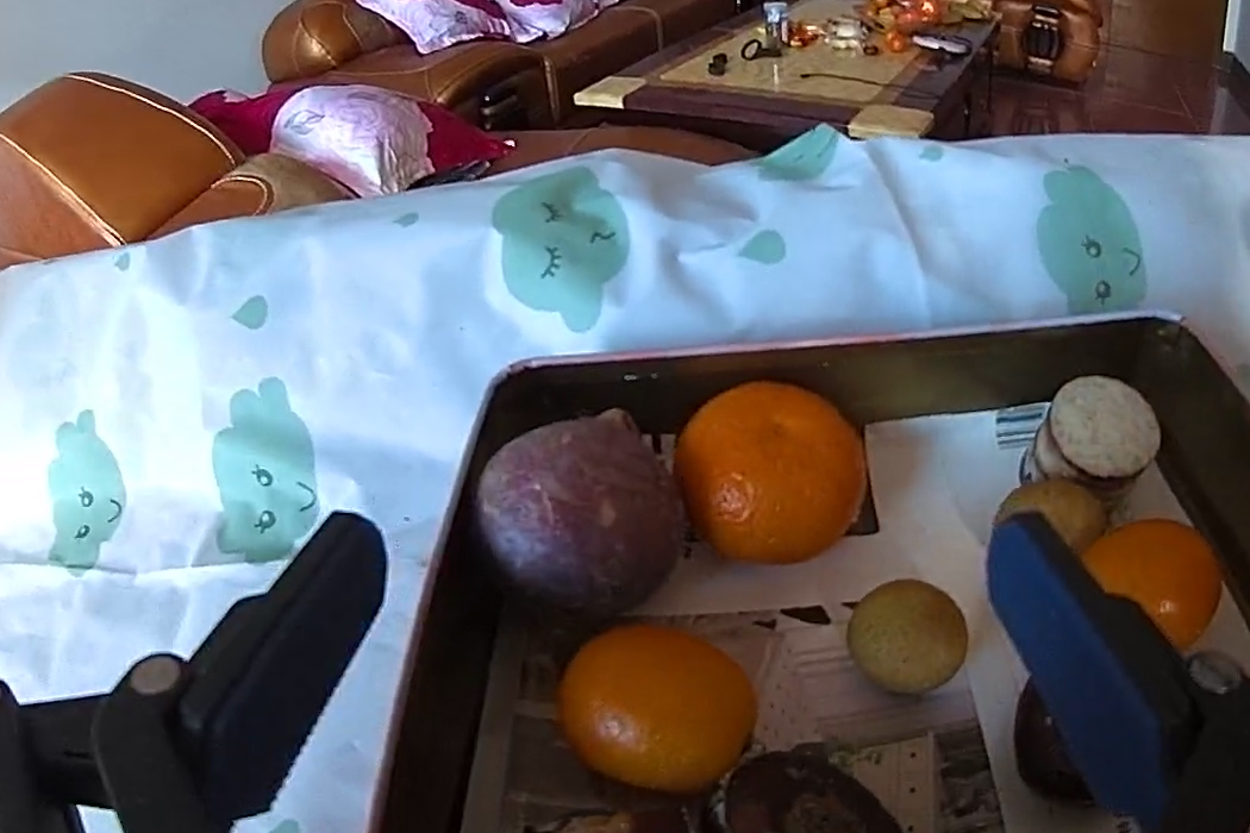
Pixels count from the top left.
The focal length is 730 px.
Question: What's the z-distance of the purple fruit near (575,509) from the camera? Roughly is fine.
Answer: 15 cm from the camera.

Question: How much is the width of the purple fruit near (575,509)? Roughly is fine.
Answer: About 4 cm, judging by the image.

